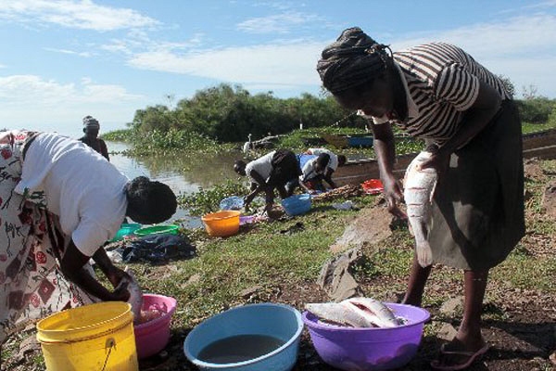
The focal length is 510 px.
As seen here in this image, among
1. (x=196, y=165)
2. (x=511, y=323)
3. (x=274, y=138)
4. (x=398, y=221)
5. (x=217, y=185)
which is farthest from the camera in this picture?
(x=274, y=138)

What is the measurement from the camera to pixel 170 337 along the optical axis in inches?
128

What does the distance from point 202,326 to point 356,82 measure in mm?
1573

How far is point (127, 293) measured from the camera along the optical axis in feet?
9.65

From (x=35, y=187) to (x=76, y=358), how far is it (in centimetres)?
88

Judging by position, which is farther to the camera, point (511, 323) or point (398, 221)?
point (398, 221)

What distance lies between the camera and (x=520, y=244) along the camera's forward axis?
177 inches

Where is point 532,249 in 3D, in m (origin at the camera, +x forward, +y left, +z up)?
(4.40, -2.21, -0.56)

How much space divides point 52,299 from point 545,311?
3.03 metres

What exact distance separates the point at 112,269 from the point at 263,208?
545cm

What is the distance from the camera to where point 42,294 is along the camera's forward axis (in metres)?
3.09

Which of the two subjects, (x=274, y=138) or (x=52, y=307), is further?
(x=274, y=138)

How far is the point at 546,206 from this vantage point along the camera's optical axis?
5586mm

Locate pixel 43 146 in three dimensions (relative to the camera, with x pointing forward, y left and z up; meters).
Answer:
(2.65, 1.23, 0.21)

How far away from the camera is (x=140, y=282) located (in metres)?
4.84

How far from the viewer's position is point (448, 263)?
2.60 m

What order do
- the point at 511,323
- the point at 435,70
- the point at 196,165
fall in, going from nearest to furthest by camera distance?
the point at 435,70 → the point at 511,323 → the point at 196,165

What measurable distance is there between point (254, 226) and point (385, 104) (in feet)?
17.1

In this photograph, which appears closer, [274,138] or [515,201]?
[515,201]

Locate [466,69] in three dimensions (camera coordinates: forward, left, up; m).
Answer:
(2.25, -0.84, 0.52)

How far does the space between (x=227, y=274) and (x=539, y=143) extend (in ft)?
37.6

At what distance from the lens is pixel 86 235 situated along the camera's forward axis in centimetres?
241

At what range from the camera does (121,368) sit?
2.45 m
